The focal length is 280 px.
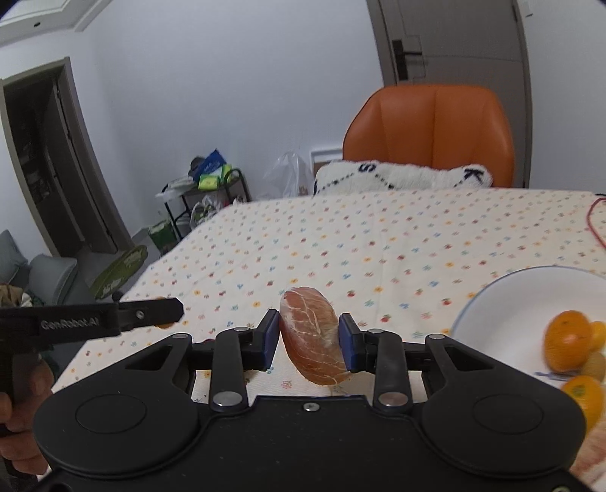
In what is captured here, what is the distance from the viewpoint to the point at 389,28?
1.116 metres

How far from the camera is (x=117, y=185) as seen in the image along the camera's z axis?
216.5cm

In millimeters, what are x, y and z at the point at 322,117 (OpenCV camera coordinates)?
(64, -779, 1530)

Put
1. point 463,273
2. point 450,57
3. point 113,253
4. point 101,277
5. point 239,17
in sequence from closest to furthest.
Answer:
point 463,273 → point 450,57 → point 239,17 → point 101,277 → point 113,253

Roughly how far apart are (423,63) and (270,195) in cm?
119.9

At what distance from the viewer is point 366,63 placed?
1.282 meters

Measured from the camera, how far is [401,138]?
2.323 ft

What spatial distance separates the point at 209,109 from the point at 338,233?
173.1 centimetres

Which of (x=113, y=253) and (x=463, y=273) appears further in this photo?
(x=113, y=253)

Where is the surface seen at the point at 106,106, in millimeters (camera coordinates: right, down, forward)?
(-1793, -1265, 1748)

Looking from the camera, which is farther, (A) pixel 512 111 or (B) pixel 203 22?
(B) pixel 203 22

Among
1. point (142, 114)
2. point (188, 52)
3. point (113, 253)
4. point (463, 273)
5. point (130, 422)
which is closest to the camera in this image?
point (130, 422)

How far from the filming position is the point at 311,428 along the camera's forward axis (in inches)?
1.91

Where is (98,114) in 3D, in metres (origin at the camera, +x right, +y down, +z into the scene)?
(-1.939, -1.240, 1.813)

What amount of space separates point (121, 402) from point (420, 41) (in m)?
1.685

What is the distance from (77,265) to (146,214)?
133.9 centimetres

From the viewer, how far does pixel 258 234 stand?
40.8cm

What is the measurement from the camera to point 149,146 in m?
1.908

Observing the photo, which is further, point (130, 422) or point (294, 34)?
point (294, 34)

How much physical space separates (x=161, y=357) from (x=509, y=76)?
180.5 centimetres

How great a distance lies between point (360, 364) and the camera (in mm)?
98

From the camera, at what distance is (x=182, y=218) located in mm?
2107

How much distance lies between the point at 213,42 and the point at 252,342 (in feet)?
6.358
